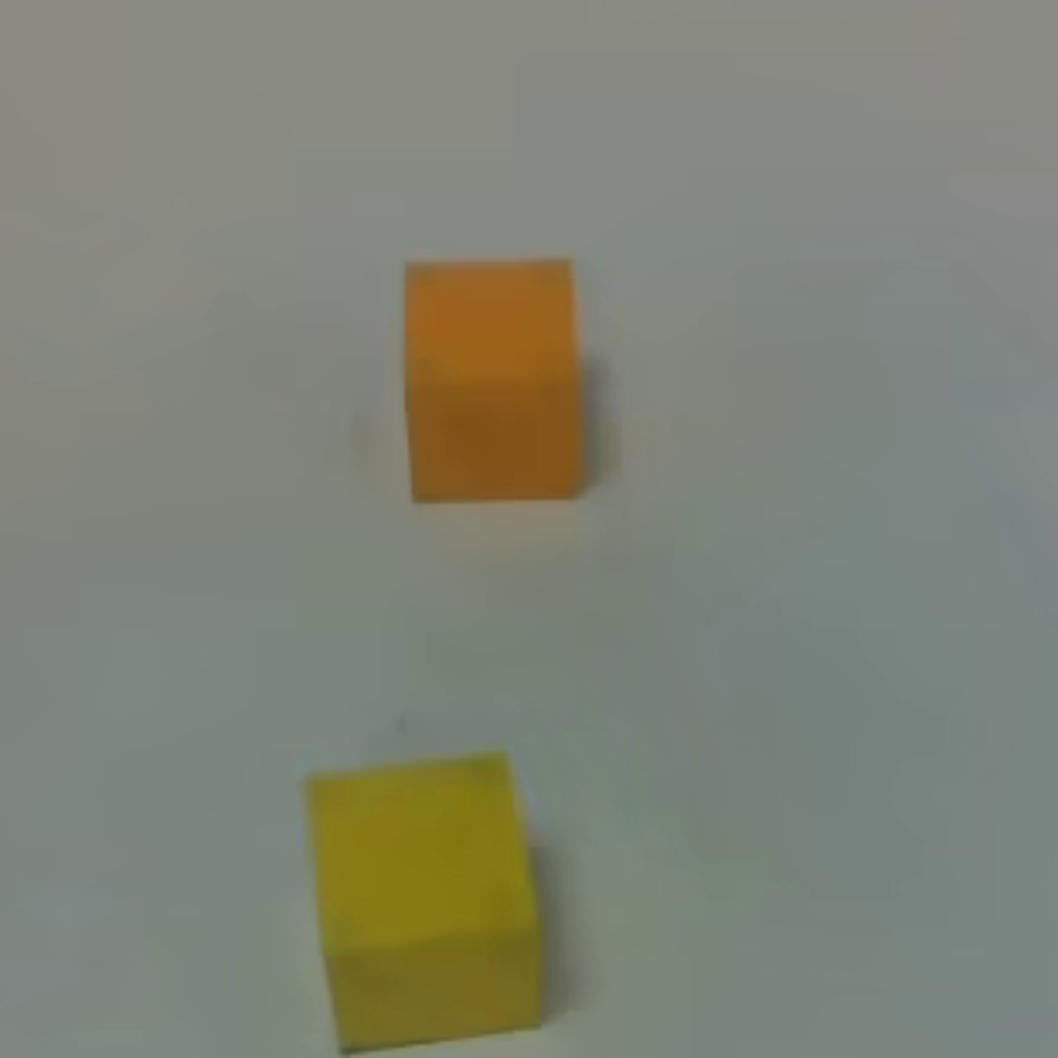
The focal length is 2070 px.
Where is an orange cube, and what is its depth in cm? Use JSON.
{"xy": [491, 382], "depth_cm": 46.9}
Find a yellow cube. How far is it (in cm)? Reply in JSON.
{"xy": [423, 899], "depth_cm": 38.2}
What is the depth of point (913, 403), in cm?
53.0
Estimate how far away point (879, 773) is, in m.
0.454
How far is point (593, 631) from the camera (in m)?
0.479
